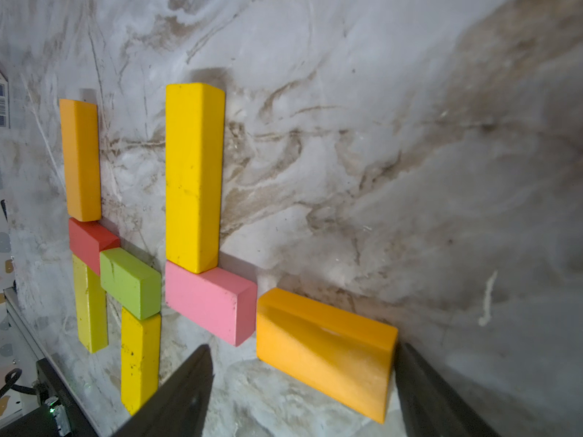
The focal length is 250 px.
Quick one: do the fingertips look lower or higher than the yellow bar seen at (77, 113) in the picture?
In the picture, the fingertips appear lower than the yellow bar seen at (77, 113).

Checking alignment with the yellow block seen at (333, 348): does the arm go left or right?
Right.

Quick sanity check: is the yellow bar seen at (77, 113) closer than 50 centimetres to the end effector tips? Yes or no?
Yes.

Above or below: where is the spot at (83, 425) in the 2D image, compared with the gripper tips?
The spot at (83, 425) appears below the gripper tips in the 2D image.

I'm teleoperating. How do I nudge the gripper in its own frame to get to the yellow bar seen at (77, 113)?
The gripper should go 0.175 metres left, 0.071 metres up and 0.136 metres forward.

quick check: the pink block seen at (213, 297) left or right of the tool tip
Left, I think.

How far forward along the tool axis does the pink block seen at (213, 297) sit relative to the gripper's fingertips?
0.034 metres.

